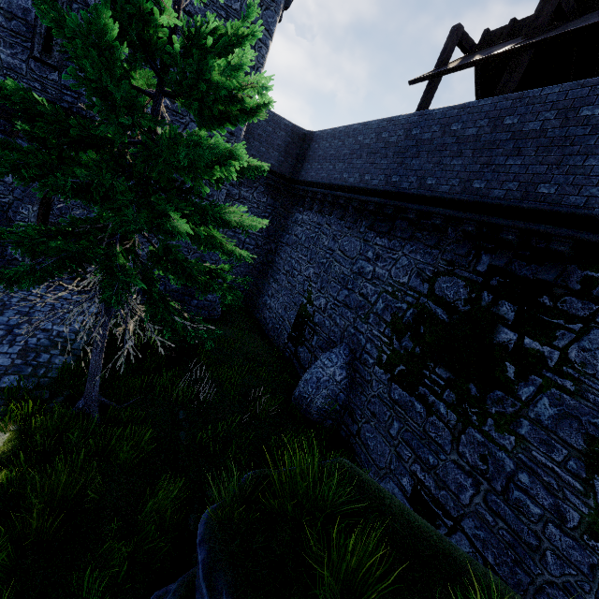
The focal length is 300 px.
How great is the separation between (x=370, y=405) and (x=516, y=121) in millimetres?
8263

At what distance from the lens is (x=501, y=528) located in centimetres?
593

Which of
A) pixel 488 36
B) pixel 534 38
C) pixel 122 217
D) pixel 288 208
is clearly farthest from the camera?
pixel 288 208

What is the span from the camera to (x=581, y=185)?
5.55m

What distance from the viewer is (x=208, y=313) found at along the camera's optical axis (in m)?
14.4

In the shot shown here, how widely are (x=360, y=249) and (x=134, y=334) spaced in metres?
8.24

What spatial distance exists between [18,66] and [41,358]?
9.28 metres

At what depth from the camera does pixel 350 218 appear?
11914mm

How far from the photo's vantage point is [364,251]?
11.1 metres

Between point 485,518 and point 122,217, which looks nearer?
point 122,217

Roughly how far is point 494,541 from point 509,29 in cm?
1444

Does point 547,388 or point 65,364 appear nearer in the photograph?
point 547,388

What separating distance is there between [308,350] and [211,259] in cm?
625

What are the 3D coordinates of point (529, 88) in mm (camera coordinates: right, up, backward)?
(7612, 6992, -9922)

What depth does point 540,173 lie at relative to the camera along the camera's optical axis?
618 cm

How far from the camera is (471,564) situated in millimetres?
4301

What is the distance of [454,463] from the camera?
22.7 ft

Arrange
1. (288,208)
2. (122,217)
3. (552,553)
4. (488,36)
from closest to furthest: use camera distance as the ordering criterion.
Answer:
1. (122,217)
2. (552,553)
3. (488,36)
4. (288,208)

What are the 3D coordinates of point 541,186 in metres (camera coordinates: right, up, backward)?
(4.94, 2.30, -6.11)

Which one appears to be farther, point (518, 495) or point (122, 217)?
point (518, 495)

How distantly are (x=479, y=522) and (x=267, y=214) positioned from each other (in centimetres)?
1582

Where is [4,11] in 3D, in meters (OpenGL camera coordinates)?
(-8.77, 8.55, -8.90)

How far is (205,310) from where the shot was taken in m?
14.3
